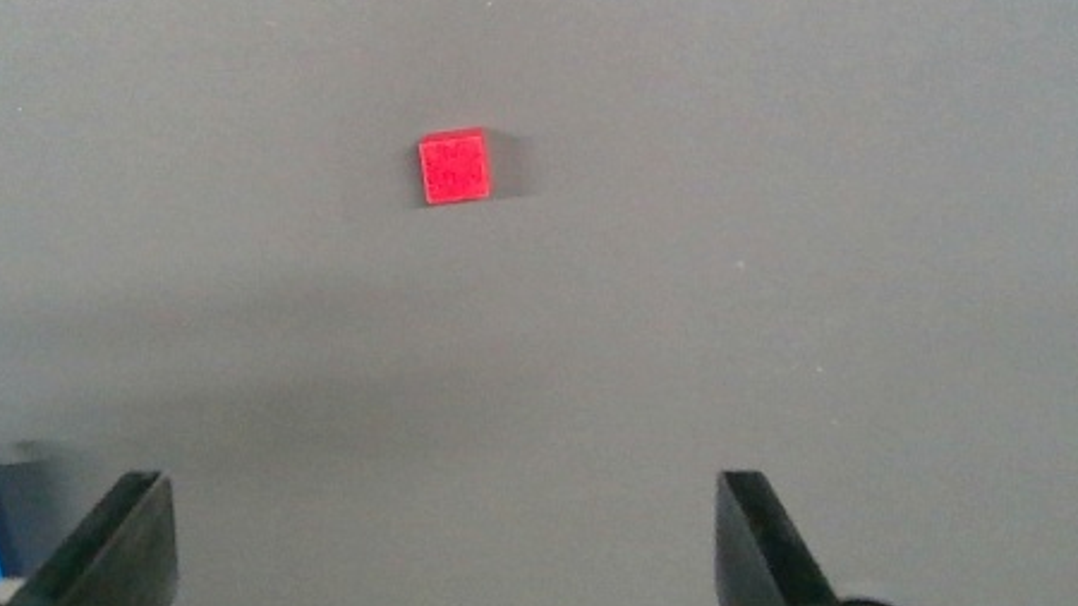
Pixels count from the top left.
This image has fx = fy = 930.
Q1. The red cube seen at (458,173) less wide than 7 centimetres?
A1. Yep.

